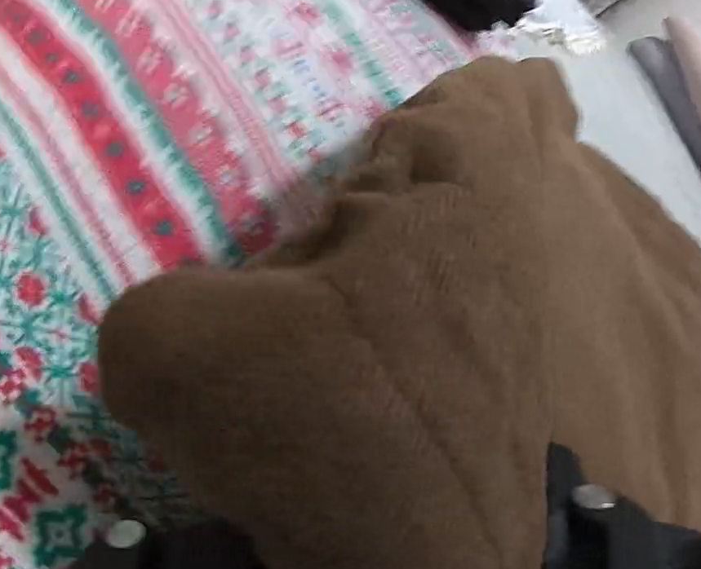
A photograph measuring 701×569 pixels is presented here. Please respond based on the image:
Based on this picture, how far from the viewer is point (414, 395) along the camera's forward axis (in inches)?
2.65

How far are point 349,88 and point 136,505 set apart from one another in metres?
0.164

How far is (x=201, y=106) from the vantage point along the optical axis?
5.49 inches

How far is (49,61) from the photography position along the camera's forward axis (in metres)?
0.111

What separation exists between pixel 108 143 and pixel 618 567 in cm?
14.4

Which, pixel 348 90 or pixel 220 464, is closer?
pixel 220 464

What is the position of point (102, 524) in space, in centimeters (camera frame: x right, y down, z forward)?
(-5.2, 4.7, 8.3)

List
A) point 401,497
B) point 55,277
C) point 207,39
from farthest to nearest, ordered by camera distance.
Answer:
point 207,39 > point 55,277 > point 401,497

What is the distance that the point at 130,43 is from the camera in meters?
0.130

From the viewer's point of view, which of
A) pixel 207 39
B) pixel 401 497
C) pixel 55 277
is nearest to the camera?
pixel 401 497

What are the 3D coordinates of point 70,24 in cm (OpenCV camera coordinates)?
(-8.6, -7.5, 11.7)

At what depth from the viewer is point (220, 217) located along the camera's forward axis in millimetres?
131

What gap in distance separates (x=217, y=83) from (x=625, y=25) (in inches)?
98.75

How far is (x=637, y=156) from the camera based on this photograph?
0.577 m

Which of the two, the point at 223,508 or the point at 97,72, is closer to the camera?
the point at 223,508

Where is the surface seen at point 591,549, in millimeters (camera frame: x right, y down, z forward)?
(40, 46, 70)

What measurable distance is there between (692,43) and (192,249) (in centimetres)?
175.1

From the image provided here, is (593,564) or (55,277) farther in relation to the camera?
(55,277)

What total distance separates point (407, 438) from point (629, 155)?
2.049 ft

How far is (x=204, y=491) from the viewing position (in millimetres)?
65

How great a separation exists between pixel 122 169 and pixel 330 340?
0.280 feet

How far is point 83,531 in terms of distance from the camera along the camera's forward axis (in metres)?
0.080

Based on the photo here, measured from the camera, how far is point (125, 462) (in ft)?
0.305
